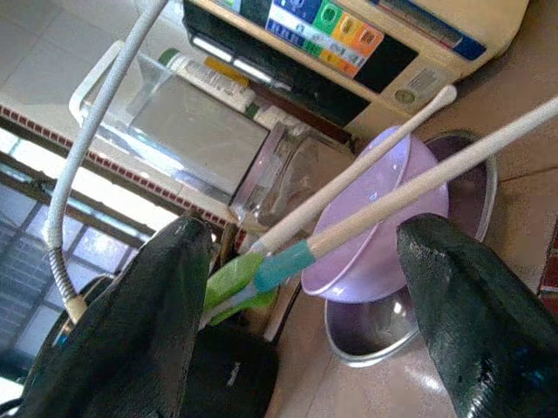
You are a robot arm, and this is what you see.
Question: depth check: pixel (282, 387) beyond pixel (111, 238)? (yes/no)
Answer: no

Question: Tell me the distance between pixel (108, 18) and pixel (241, 195). [cm]
Answer: 74.9

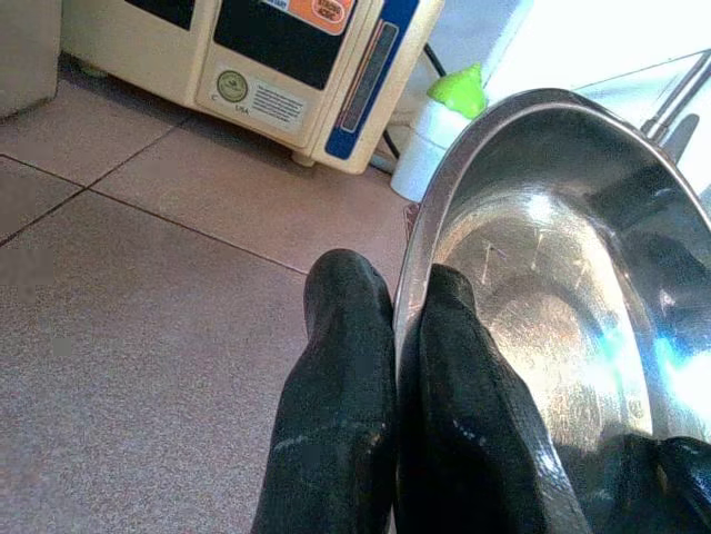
Question: depth check: pixel (524, 235) beyond pixel (661, 117)? (yes/no)
Answer: no

Question: Tell me the distance between pixel (661, 117) and pixel (609, 480). [cm]
Answer: 38.5

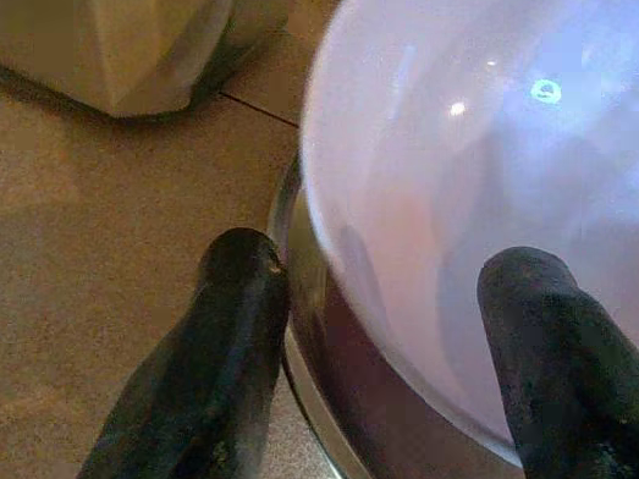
Question: depth check: pixel (6, 115) beyond pixel (121, 47)? (yes/no)
Answer: yes

Question: Tell me the distance between pixel (226, 323) and pixel (632, 66). [cm]
Answer: 14.5

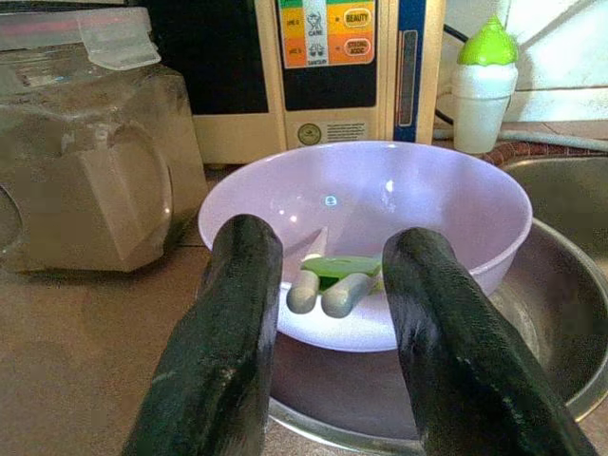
Question: depth check: pixel (573, 123) beyond pixel (470, 309)? (yes/no)
Answer: yes

Question: Tell me the distance between pixel (312, 180) and pixel (537, 50). [cm]
Answer: 33.8

